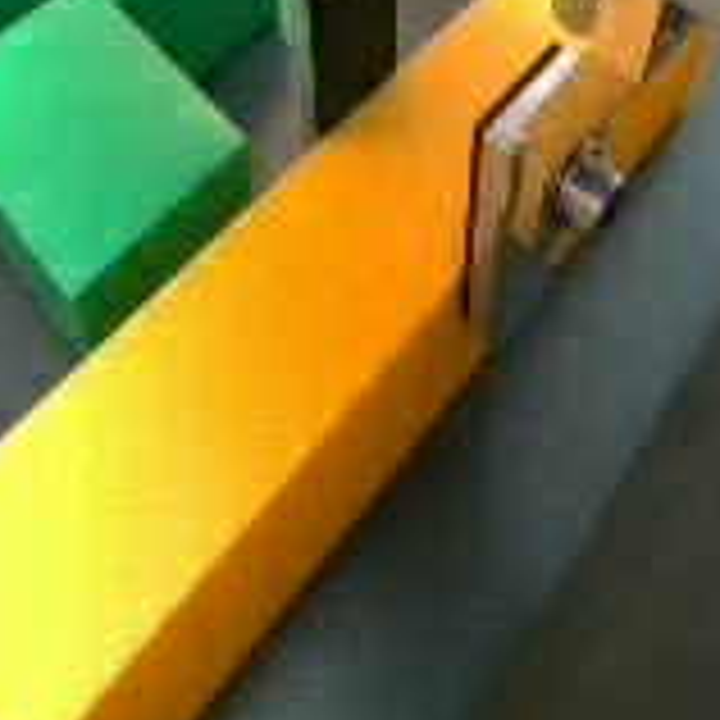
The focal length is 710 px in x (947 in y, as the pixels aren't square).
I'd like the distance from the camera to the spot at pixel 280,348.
about 4.7 inches
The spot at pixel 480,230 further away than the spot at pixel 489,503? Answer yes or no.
no
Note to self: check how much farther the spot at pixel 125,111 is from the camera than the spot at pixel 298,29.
about 0.9 inches
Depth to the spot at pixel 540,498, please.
about 6.0 inches
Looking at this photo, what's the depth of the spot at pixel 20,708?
about 3.8 inches
